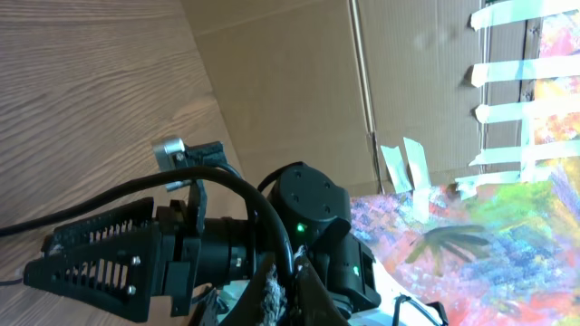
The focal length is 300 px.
depth to point <129, 124> = 53.1 centimetres
point <378, 62> minus point <38, 92> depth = 41.6 centimetres
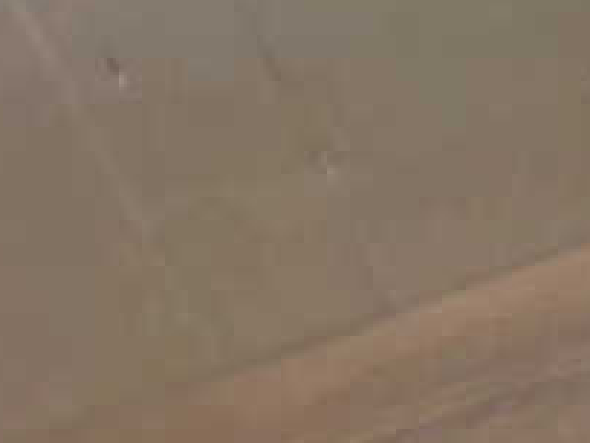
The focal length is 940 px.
depth to point <339, 372> = 61.5 centimetres
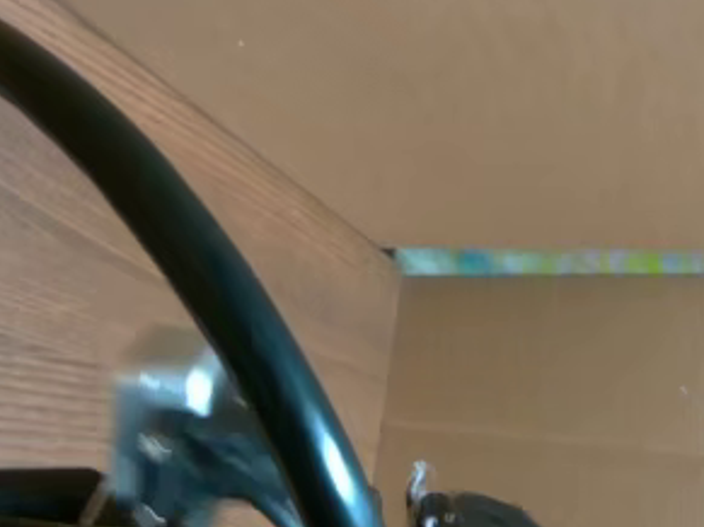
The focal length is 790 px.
depth to point <555, 44> = 57.3 centimetres
